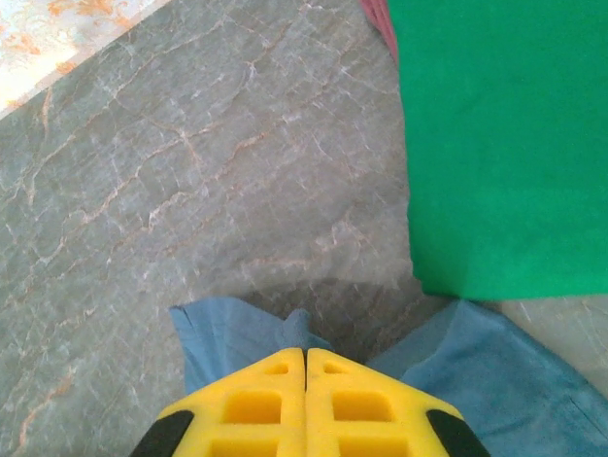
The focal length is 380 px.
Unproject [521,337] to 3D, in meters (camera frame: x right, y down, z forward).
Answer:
(0.106, 0.053, 0.183)

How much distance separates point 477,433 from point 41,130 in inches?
15.49

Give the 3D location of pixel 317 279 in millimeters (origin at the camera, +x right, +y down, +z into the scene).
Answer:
(8, 31, 228)

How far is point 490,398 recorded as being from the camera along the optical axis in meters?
0.18

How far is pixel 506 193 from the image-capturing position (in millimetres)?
156

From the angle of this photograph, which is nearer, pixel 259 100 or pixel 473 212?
pixel 473 212

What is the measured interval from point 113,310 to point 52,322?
0.07 meters

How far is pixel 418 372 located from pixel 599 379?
8.2 centimetres

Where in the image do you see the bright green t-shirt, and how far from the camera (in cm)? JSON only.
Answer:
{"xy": [489, 141], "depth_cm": 15.8}

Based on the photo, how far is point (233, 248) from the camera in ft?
0.82

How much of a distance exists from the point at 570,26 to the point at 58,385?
39.6 cm

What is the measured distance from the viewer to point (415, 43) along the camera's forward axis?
0.561 feet

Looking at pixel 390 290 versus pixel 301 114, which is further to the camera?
pixel 301 114

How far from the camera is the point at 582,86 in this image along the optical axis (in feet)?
0.47

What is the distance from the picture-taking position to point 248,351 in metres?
0.23

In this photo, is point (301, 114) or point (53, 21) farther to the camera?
point (53, 21)

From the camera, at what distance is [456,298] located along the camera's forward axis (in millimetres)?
196

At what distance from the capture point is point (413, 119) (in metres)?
0.17
